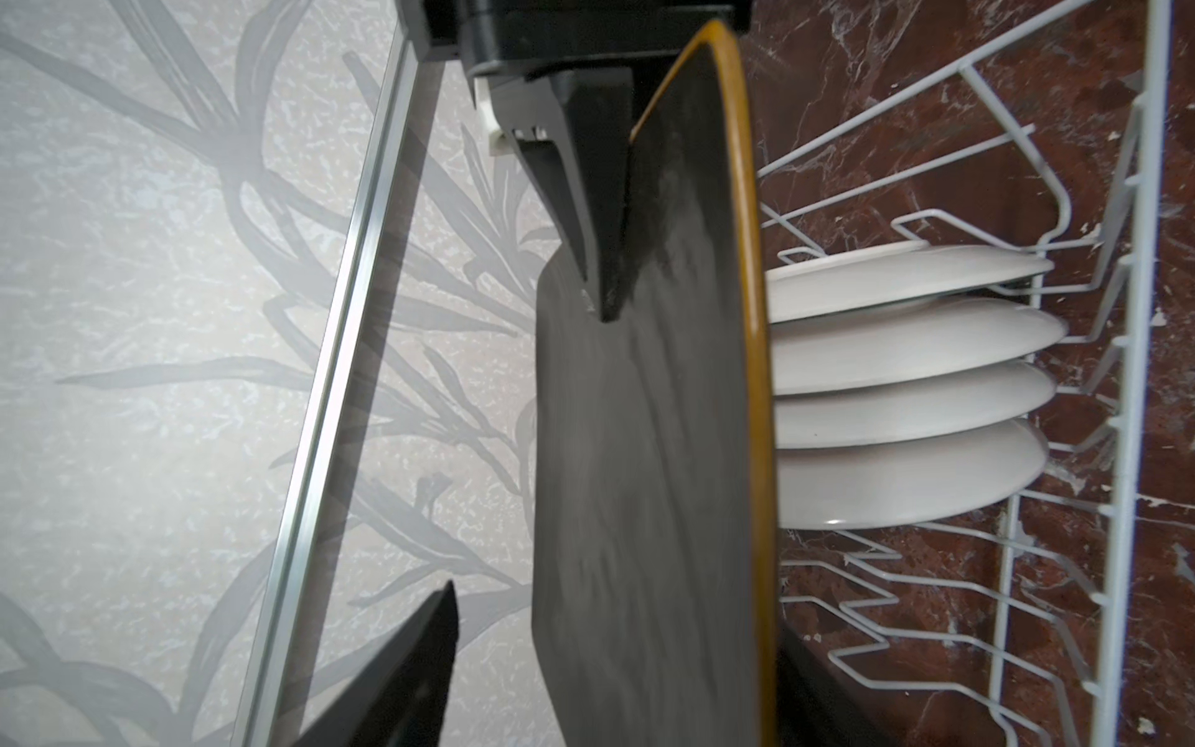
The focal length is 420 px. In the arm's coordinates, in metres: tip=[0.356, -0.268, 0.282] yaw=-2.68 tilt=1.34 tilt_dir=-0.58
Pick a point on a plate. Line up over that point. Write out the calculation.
Plate: pixel (931, 478)
Spot straight below the gripper: (1115, 620)
Gap right in the image ≈ 0.012 m, after correcting for the viewing angle (in raw pixels, the point is left of the landing spot)
Gap up in the image ≈ 0.043 m
Image right, in the arm's axes = (cos(yaw), sin(yaw)) = (cos(-2.68), sin(-2.68)) = (-0.895, -0.445)
Image up, in the arm's axes = (-sin(yaw), cos(yaw)) = (0.445, -0.895)
Move = gap right × image right + gap up × image up = 0.012 × (-0.895, -0.445) + 0.043 × (0.445, -0.895) = (0.008, -0.044) m
Goal = tip + move = (0.356, -0.268) + (0.008, -0.044) = (0.364, -0.312) m
Distance to move = √(0.008² + (-0.044)²) = 0.045 m
Lined up before the move (within 0.02 m)? 0.045 ≥ 0.02, so no
